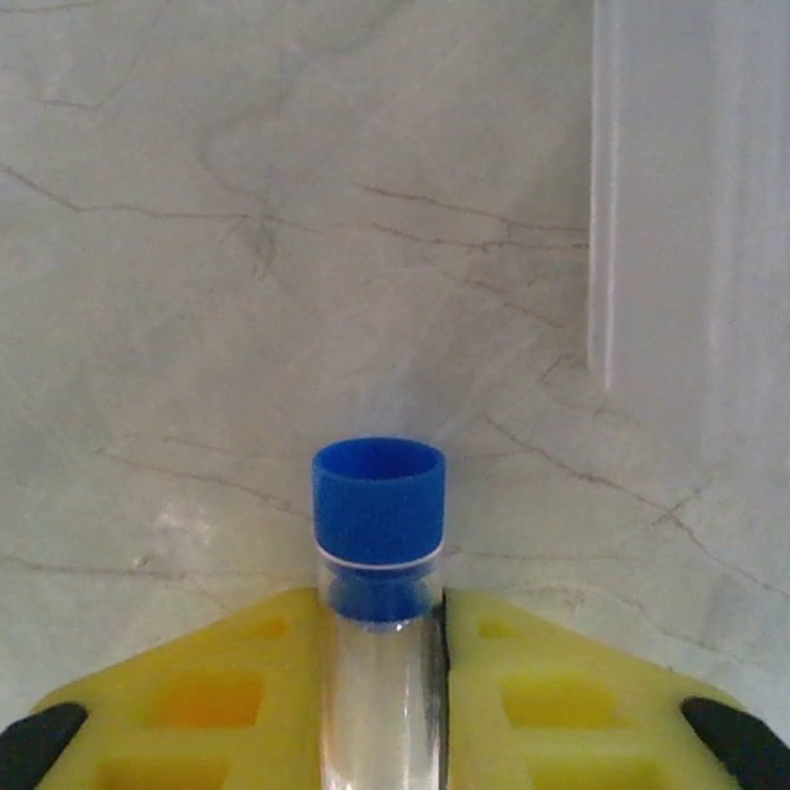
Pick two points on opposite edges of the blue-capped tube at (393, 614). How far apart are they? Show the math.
Real span ≈ 1.3 cm
Endpoints: (327, 614), (437, 614)
Span in the image = 437 − 327 = 110 px
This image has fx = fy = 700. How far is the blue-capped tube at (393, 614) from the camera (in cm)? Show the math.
Depth = focal length × real span / span in the image = 700 × 1.3 / 110 = 8.3 cm
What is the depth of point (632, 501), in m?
0.090
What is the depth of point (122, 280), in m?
0.088
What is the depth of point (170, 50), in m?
0.082
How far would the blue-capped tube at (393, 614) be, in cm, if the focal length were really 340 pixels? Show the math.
Depth = focal length × real span / span in the image = 340 × 1.3 / 110 = 4.0 cm
